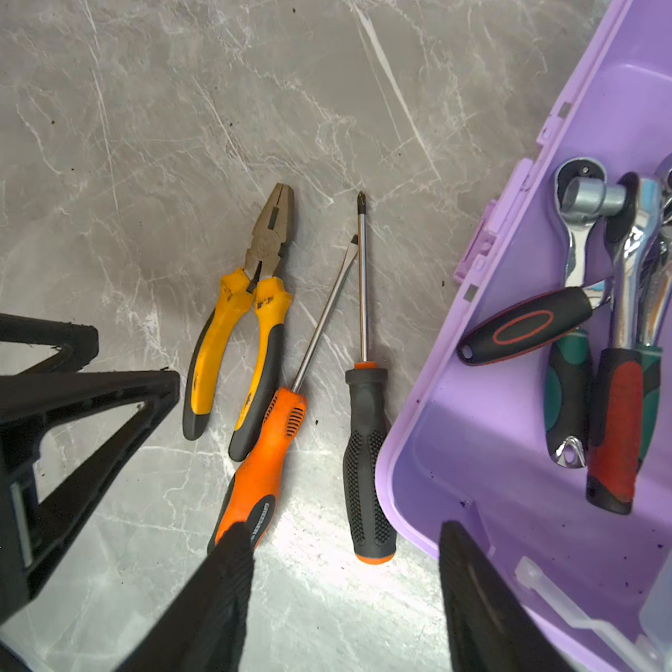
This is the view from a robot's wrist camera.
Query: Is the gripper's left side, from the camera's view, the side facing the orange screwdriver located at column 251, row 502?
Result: yes
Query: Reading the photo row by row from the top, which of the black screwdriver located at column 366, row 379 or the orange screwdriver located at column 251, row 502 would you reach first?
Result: the black screwdriver
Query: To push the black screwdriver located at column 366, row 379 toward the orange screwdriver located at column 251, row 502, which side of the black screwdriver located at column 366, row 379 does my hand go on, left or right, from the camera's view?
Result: right
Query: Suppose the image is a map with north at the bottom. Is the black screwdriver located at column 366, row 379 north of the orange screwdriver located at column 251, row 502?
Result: no
